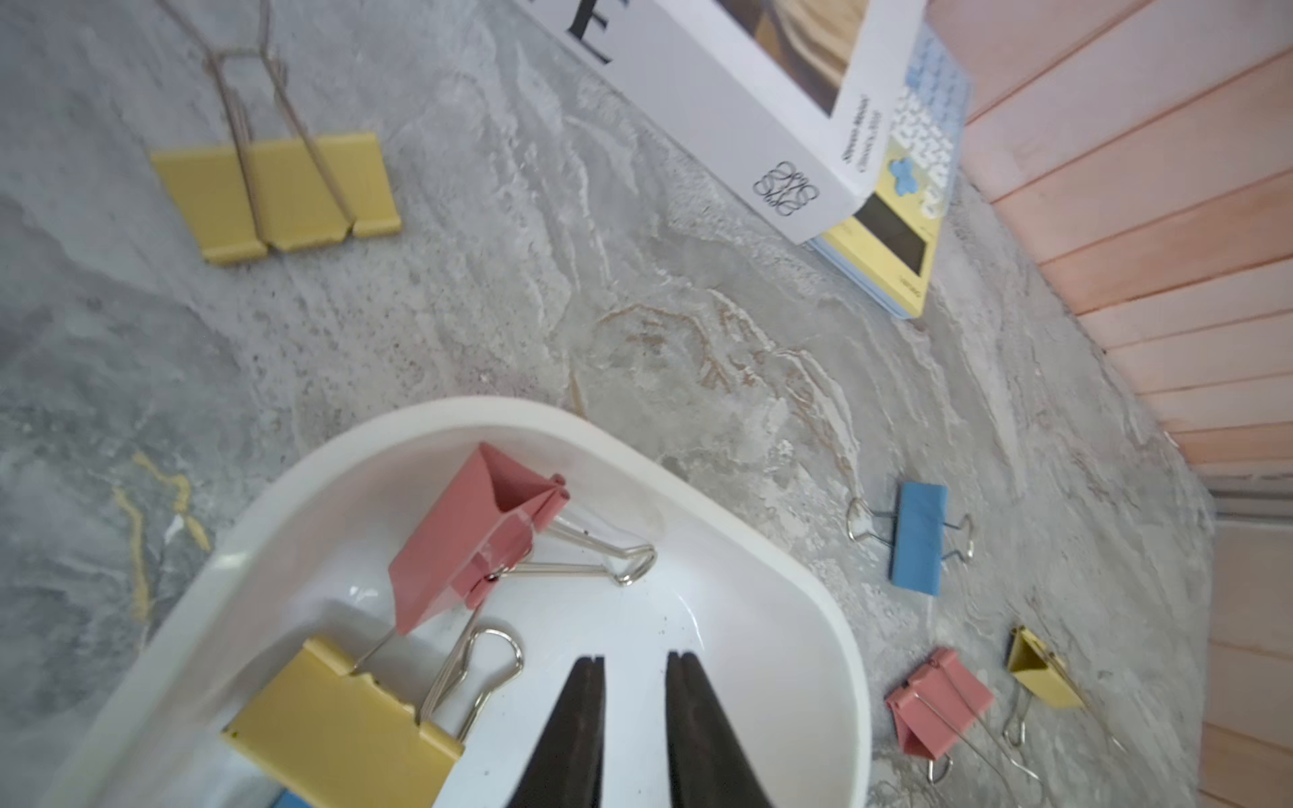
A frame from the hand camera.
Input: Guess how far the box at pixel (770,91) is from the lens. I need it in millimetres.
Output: It's 161 millimetres away.
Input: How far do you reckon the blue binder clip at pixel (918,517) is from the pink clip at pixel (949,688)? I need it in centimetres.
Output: It comes to 8.0 centimetres.
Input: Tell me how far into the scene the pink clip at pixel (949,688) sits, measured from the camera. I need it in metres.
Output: I'd estimate 0.221 metres.
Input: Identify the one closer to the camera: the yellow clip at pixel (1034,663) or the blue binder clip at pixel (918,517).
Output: The blue binder clip, I think.
